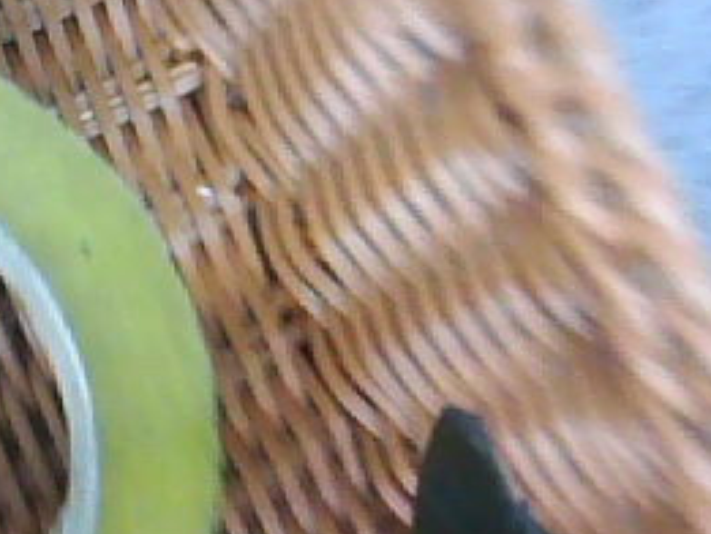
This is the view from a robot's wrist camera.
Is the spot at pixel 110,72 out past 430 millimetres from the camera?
no
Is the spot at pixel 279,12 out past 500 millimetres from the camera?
no
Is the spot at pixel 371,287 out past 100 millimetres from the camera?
yes
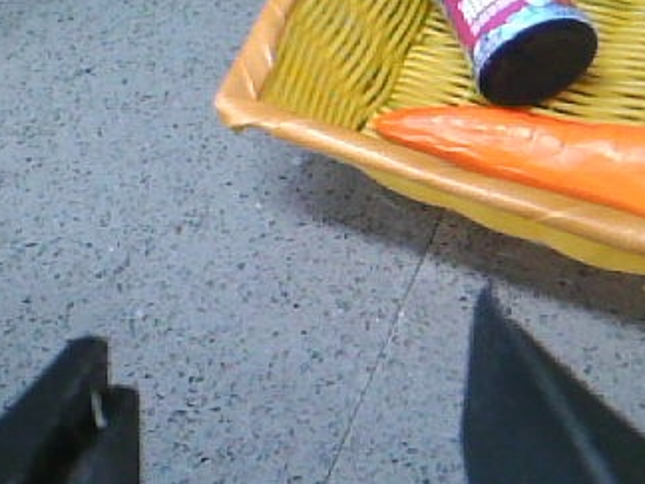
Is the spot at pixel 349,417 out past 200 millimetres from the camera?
yes
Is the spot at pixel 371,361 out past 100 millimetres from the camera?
yes
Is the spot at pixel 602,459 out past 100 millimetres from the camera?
no
